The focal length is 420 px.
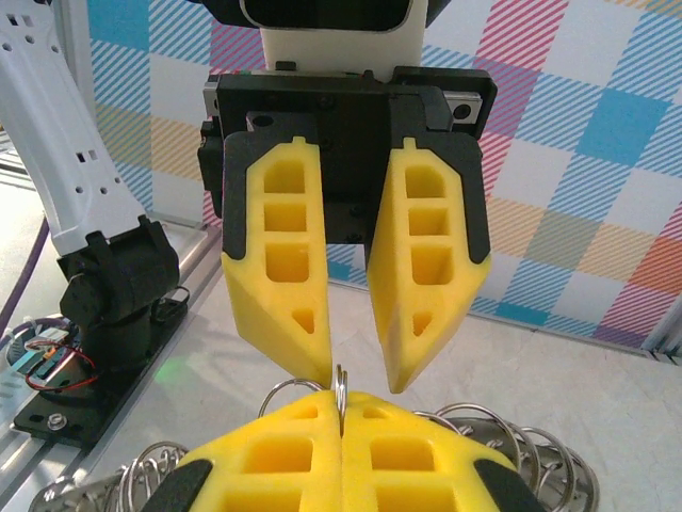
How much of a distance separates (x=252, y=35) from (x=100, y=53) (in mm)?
223

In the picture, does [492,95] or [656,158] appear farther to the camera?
[656,158]

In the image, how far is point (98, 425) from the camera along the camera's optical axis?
0.354 metres

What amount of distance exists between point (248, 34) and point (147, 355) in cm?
42.2

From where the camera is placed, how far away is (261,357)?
0.470m

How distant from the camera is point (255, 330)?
10.6 cm

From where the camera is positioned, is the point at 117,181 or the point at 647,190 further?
the point at 647,190

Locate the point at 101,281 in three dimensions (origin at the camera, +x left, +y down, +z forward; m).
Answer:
(0.190, 0.019, 0.337)

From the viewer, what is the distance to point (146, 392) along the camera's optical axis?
1.317ft

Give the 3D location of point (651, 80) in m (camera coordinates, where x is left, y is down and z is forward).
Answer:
(-0.401, -0.225, 0.527)

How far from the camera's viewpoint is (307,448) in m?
0.070

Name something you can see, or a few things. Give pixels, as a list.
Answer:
- keyring (341, 380)

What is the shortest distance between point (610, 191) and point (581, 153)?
0.077 m

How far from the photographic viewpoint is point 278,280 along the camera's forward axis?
11.1 centimetres

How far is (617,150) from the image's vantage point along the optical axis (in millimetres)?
572

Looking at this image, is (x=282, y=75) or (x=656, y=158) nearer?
(x=282, y=75)

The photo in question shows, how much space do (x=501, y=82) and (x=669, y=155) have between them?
0.257 m

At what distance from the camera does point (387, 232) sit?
0.121 metres
